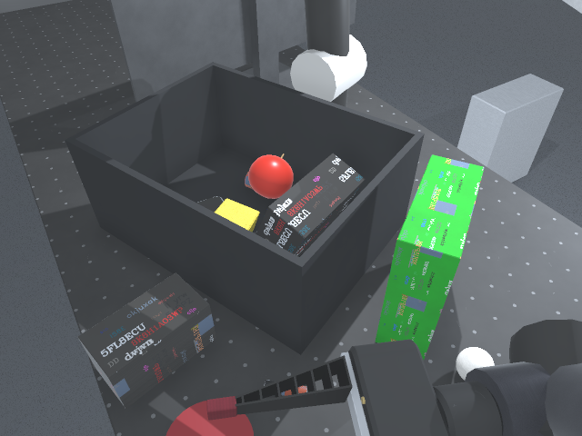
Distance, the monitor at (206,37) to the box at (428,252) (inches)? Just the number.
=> 26.8
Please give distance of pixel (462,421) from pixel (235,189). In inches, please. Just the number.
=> 23.0
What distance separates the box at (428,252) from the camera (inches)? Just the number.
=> 18.1
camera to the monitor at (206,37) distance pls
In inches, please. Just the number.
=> 36.4
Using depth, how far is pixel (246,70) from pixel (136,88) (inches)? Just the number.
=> 13.6
